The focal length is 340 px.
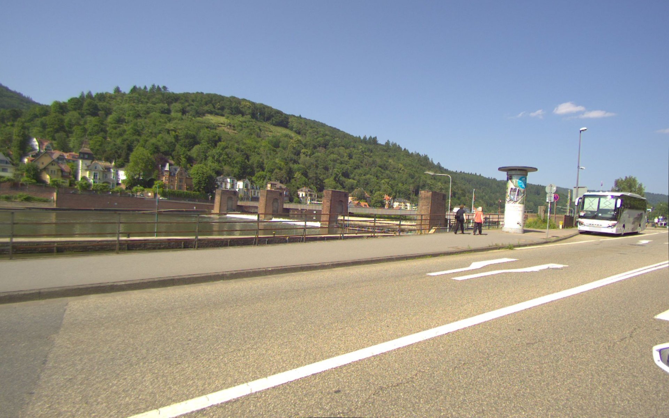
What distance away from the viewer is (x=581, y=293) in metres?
6.43

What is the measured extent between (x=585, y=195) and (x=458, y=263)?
25.0m

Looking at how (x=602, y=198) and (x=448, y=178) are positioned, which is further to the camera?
(x=602, y=198)

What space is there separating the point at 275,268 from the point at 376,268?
267 centimetres

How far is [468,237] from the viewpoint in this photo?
1649 cm

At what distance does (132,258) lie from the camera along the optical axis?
7.87 metres

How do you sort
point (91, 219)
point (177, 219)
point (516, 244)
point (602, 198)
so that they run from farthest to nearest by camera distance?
point (602, 198)
point (516, 244)
point (177, 219)
point (91, 219)

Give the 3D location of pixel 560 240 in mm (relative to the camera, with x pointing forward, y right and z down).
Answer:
(18977, 12347, 1546)

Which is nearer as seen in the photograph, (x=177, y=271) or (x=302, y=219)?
(x=177, y=271)

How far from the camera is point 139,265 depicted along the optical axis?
289 inches

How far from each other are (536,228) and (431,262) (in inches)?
773

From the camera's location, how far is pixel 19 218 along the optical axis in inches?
300

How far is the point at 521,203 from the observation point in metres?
23.2

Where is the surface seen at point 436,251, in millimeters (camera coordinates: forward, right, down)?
(12386, 3596, 1379)

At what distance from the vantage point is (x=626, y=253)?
529 inches

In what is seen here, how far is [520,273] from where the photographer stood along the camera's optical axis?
28.3 ft

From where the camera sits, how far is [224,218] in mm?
10829

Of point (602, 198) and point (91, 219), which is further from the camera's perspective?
point (602, 198)

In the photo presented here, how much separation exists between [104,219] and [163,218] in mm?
1368

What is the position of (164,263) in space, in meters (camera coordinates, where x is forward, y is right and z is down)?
(7.65, -3.84, 1.12)

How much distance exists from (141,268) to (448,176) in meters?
19.4

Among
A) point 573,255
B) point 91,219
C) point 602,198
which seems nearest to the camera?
point 91,219

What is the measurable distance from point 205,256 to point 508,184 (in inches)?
832
